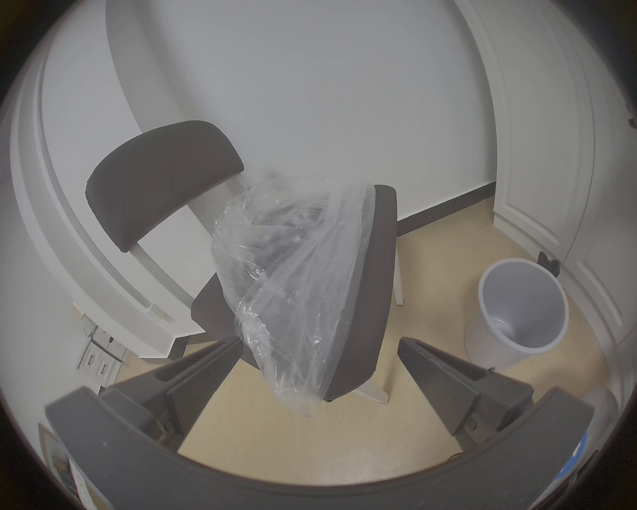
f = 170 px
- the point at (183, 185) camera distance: 12 inches
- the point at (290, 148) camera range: 23 inches
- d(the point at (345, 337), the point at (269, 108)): 28 inches
